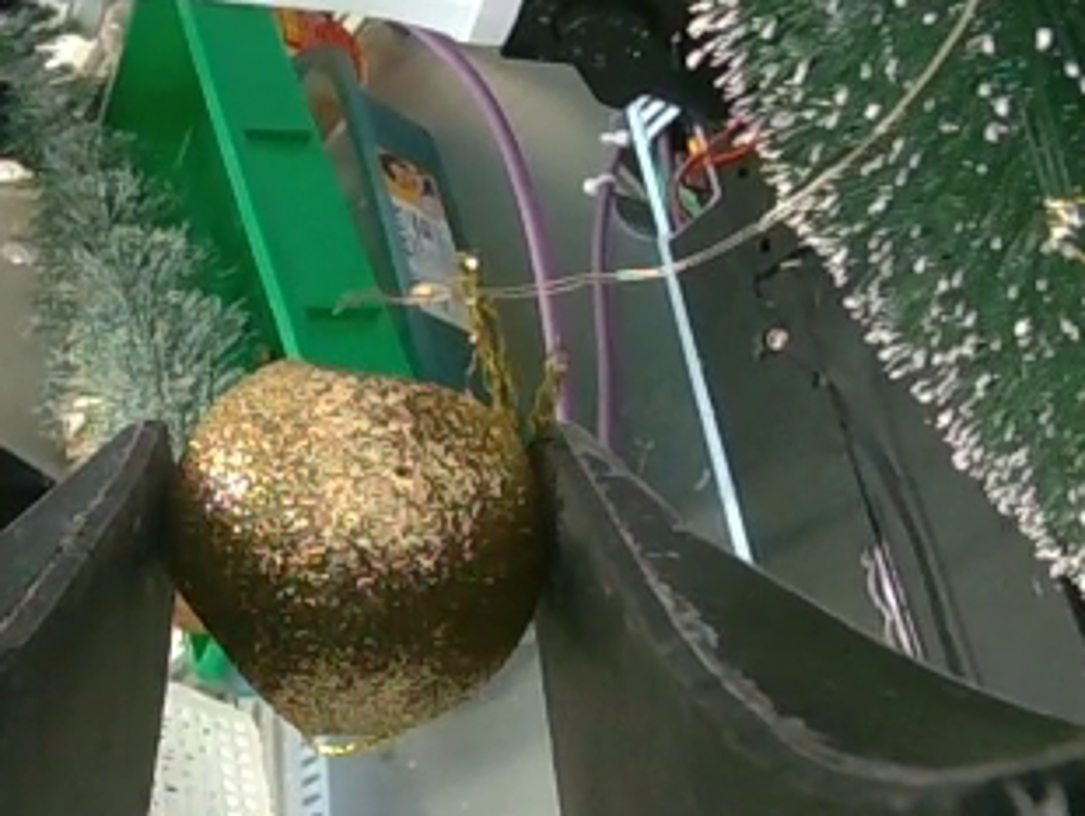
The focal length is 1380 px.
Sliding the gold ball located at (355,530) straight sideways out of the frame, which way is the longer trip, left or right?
right
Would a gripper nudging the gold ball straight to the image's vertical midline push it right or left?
right
